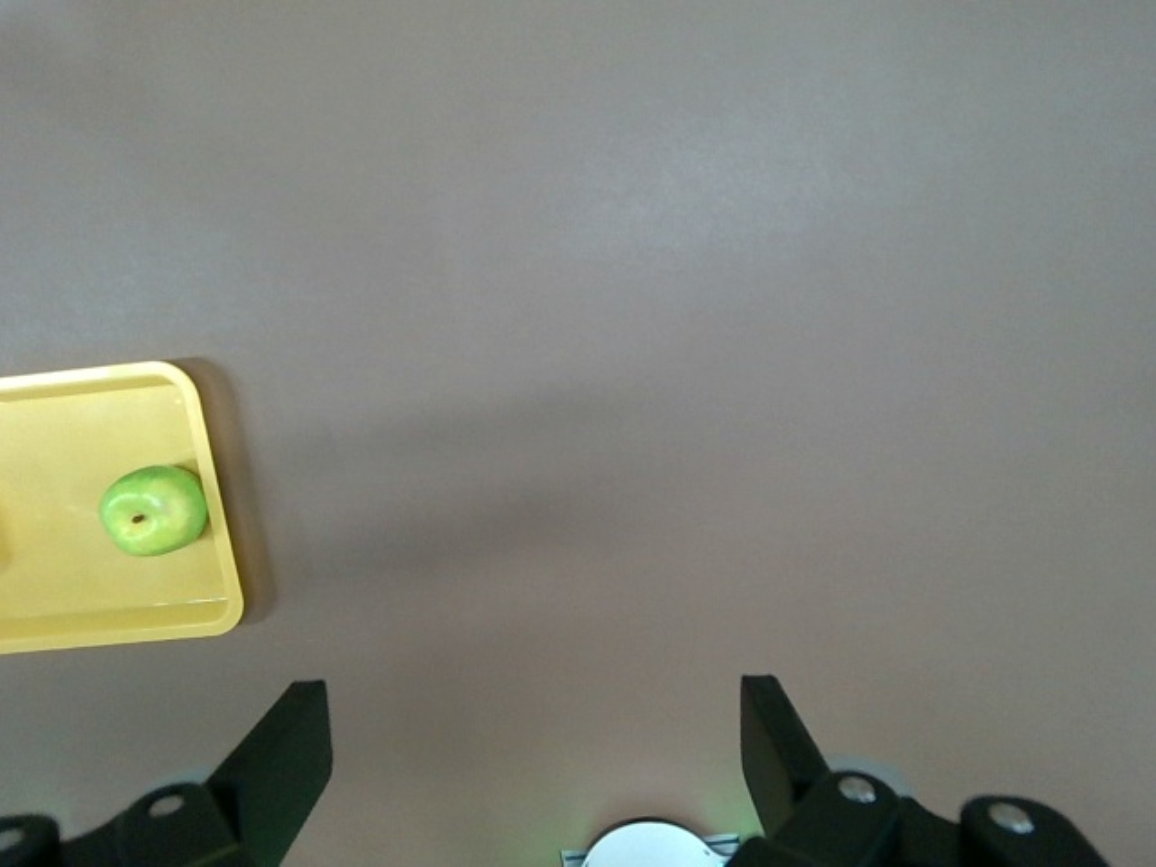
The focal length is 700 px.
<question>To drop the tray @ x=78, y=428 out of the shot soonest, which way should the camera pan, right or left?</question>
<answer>right</answer>
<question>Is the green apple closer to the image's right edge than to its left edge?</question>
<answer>no</answer>
